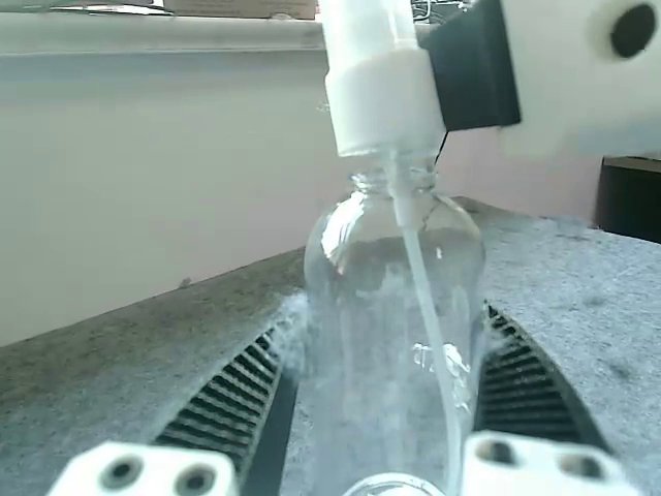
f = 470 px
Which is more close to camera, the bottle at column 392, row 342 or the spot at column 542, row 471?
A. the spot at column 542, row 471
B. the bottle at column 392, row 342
A
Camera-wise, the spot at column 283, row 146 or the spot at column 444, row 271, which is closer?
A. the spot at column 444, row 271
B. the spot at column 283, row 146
A
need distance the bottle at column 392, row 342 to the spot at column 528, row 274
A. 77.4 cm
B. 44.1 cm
B
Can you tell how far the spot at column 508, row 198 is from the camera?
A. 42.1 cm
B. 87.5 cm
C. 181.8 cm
B
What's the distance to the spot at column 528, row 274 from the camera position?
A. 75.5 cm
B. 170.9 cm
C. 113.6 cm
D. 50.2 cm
D
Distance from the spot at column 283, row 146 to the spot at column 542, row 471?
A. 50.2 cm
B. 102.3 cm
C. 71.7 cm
A
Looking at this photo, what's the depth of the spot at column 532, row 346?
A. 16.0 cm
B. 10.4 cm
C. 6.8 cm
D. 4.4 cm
B
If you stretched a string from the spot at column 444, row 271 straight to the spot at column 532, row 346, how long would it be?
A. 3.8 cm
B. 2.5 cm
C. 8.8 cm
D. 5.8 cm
B
